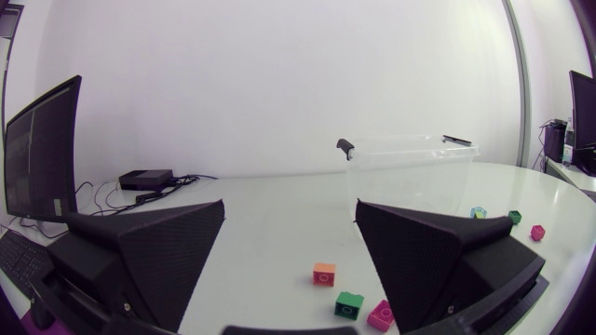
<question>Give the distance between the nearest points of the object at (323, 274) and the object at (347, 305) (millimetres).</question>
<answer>46 millimetres</answer>
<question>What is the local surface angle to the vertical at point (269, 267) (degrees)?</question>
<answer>90 deg</answer>
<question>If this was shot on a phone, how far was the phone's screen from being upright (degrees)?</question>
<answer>16 deg</answer>
